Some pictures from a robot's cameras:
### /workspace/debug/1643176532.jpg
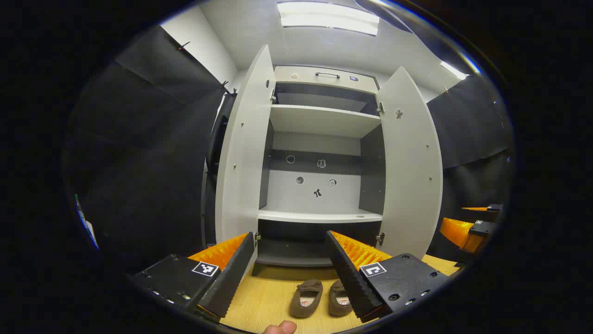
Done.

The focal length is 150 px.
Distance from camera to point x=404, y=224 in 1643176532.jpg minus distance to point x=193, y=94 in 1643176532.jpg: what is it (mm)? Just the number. -406
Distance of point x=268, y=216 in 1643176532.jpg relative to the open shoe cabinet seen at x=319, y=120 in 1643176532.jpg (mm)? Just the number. 499
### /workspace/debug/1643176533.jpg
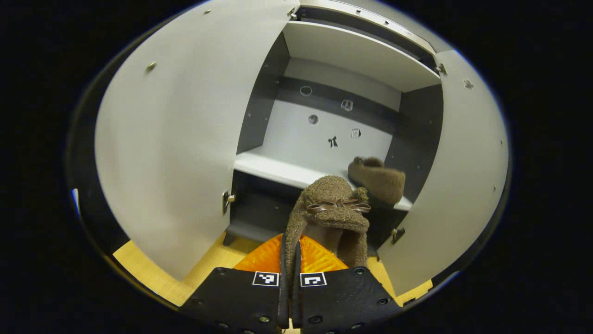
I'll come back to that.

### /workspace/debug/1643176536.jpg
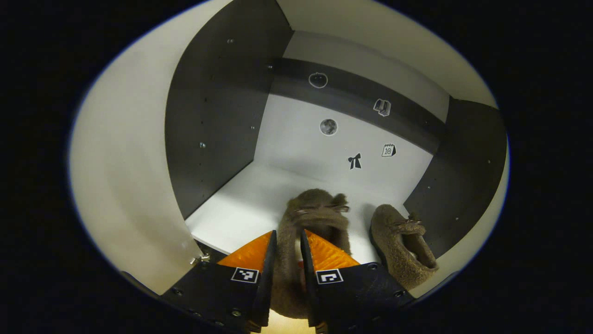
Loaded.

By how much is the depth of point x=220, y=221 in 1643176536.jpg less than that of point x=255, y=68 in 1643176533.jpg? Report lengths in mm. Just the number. 38
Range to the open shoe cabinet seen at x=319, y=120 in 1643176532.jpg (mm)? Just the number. 626
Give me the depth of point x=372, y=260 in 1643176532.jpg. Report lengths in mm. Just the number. 83
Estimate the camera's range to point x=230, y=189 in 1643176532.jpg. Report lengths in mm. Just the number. 253
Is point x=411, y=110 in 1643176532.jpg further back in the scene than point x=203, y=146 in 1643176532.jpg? No
